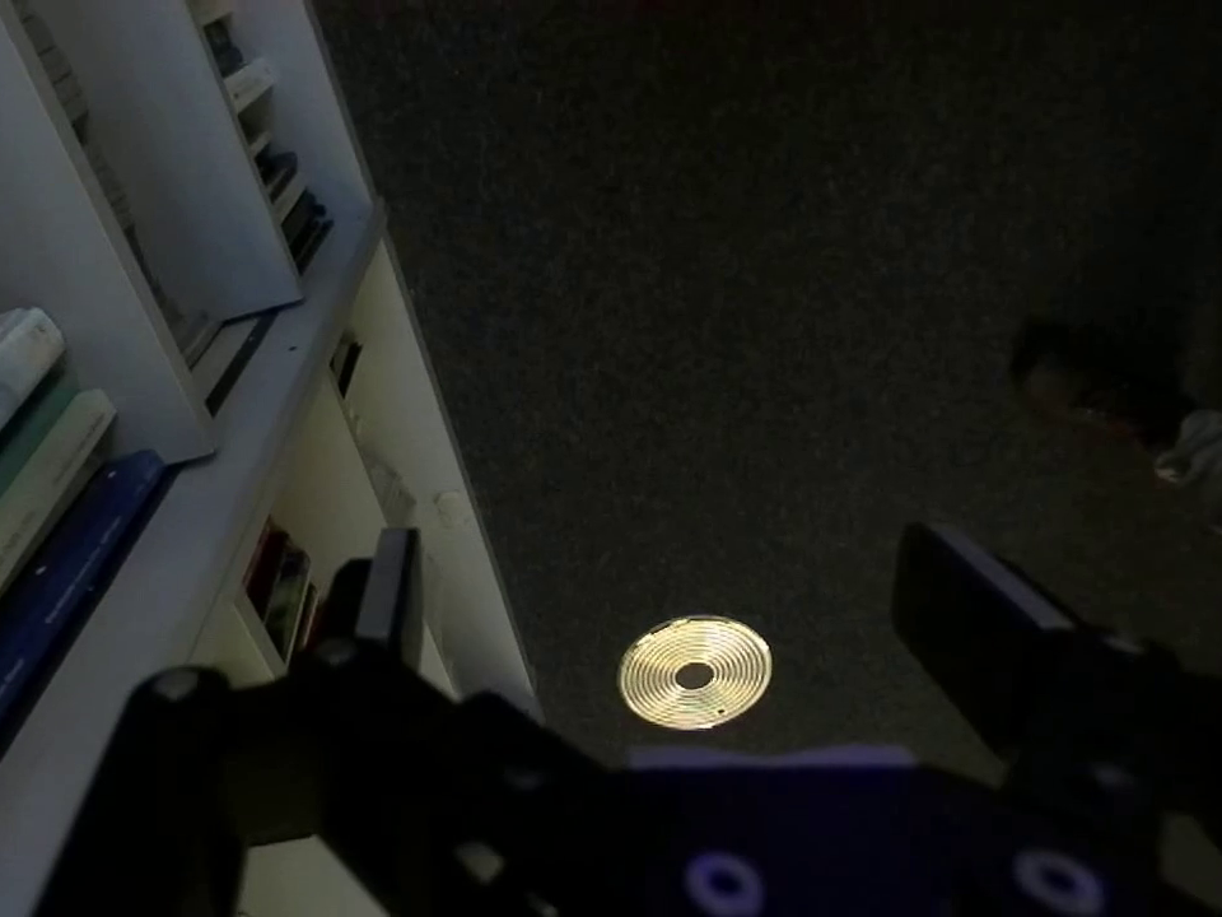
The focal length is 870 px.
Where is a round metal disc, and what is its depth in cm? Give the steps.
Position in the image: (698, 641)
Endpoints: (620, 672), (772, 672)
Apparent size = 772 - 620 = 152 px
Real size ~ 31.6 cm
Depth = focal length * real size / apparent size = 870 * 31.6 / 152 = 180.9 cm
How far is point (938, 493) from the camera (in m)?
1.60
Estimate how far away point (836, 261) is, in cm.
138.1
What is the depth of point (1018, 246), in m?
1.37
